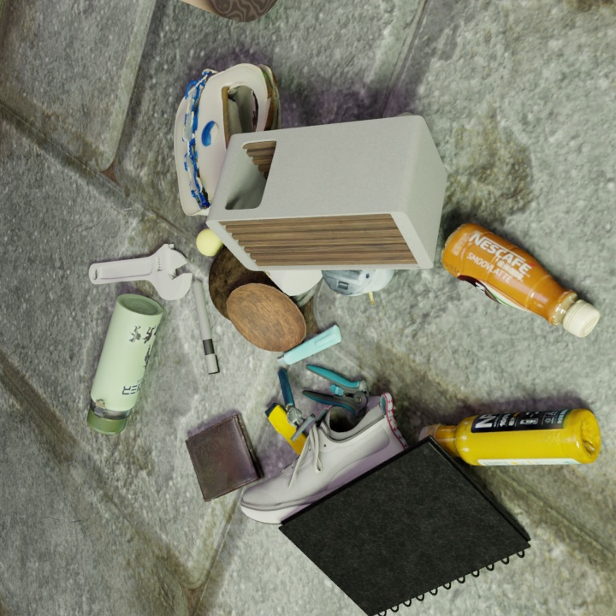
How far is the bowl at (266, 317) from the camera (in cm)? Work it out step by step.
Edge pixels: (228, 317), (304, 317)
Physical size ~ 10.0 cm
Apparent size = 304 - 228 = 76 px
Focal length ~ 790 px
Distance from the camera = focal length * physical size / apparent size = 790 * 10.0 / 76 = 103.9 cm
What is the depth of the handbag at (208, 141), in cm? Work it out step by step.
Edge pixels: (274, 74), (178, 191)
Physical size ~ 19.8 cm
Apparent size = sqrt((274 - 178)**2 + (191 - 74)**2) = 151 px
Distance from the camera = focal length * physical size / apparent size = 790 * 19.8 / 151 = 103.6 cm
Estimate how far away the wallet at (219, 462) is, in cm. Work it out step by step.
Edge pixels: (210, 425), (235, 491)
Physical size ~ 10.2 cm
Apparent size = sqrt((235 - 210)**2 + (491 - 425)**2) = 71 px
Distance from the camera = focal length * physical size / apparent size = 790 * 10.2 / 71 = 113.5 cm
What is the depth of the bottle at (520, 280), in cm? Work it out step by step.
Edge pixels: (447, 238), (594, 326)
Physical size ~ 17.3 cm
Apparent size = sqrt((594 - 447)**2 + (326 - 238)**2) = 171 px
Distance from the camera = focal length * physical size / apparent size = 790 * 17.3 / 171 = 79.9 cm
